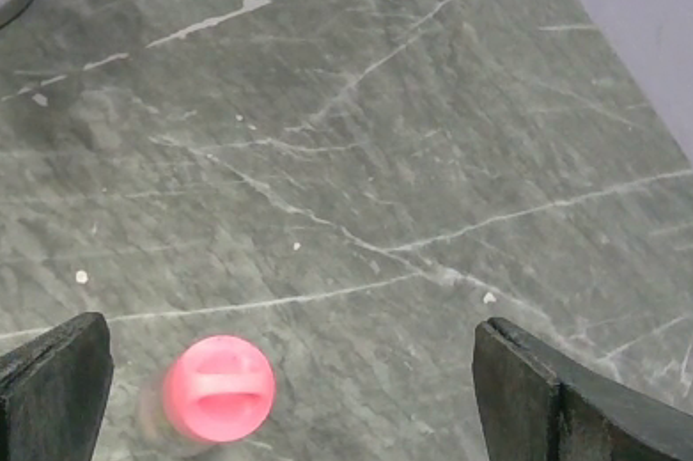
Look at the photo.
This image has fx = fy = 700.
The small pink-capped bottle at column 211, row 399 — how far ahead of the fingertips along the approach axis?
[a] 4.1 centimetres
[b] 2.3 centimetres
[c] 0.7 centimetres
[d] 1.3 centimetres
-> a
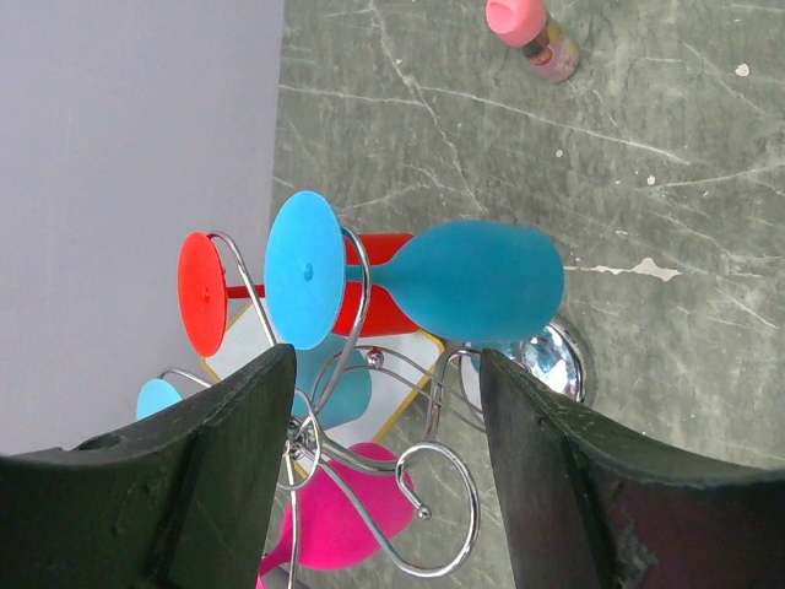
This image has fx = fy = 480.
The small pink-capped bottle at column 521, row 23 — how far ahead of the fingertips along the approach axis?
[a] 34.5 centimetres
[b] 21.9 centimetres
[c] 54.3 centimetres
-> a
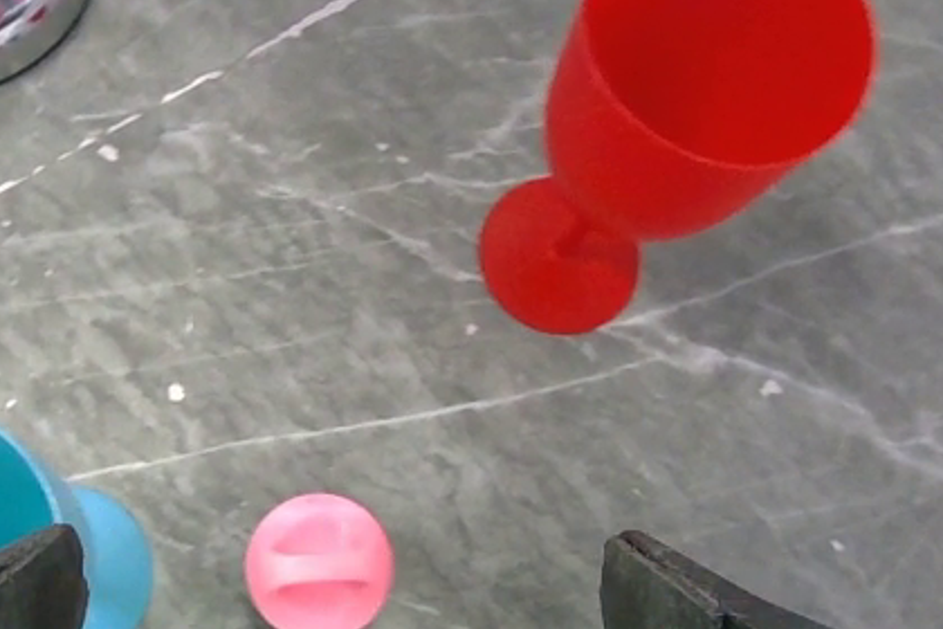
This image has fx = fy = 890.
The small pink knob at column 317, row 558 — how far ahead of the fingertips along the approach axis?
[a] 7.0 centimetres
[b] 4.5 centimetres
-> b
